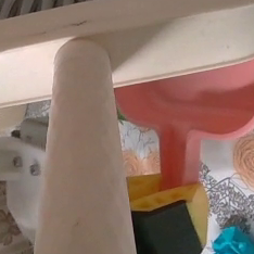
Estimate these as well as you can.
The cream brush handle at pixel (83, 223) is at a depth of 0.089 meters.
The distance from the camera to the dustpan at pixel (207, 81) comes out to 0.295 meters.
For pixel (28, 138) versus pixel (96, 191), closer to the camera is pixel (96, 191).
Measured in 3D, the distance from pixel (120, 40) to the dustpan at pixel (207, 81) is 0.149 meters.
